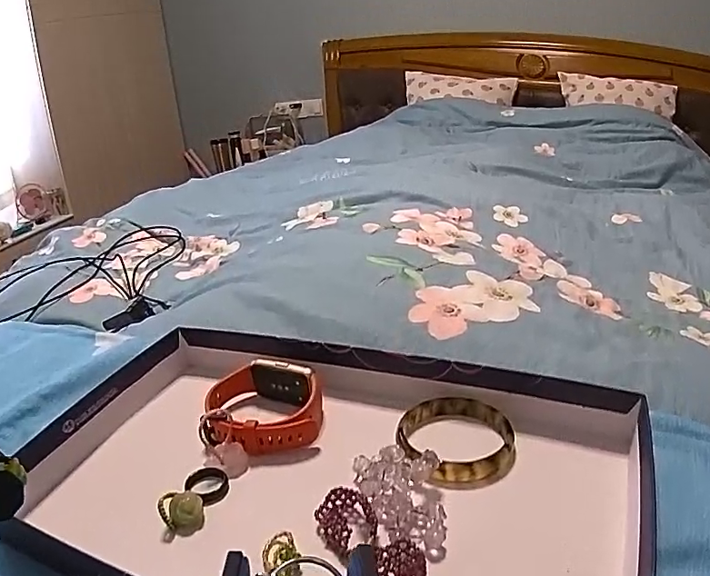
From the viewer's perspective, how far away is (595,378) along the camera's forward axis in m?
0.45

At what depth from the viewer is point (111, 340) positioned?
0.43 m

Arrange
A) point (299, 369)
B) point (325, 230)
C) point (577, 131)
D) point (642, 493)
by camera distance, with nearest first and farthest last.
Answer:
point (642, 493) → point (299, 369) → point (325, 230) → point (577, 131)

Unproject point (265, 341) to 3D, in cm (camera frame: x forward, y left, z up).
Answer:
(34.5, 5.5, -3.3)

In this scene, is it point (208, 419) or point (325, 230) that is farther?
point (325, 230)

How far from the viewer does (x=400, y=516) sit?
0.721 ft

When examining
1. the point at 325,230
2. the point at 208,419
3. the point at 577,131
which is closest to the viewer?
the point at 208,419

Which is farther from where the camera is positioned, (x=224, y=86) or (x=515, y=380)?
(x=224, y=86)

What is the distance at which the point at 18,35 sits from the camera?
6.731 feet

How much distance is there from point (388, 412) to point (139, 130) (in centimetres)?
275.2

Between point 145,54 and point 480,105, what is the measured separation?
1749mm

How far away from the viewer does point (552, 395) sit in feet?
0.92

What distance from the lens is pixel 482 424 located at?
0.954 ft

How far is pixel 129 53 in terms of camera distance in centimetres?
253.2

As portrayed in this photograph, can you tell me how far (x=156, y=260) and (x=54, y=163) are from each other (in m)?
1.72

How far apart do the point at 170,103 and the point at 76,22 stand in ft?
2.41

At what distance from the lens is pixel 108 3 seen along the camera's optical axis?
235.7 centimetres

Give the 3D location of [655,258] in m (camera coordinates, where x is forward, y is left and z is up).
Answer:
(0.829, -0.492, 0.076)

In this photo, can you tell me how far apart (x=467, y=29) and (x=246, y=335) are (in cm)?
215.9

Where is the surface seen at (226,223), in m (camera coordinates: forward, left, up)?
(1.104, 0.252, 0.135)

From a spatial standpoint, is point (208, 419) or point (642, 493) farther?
point (208, 419)

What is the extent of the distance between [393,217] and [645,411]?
581mm

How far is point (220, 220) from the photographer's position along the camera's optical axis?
1121mm
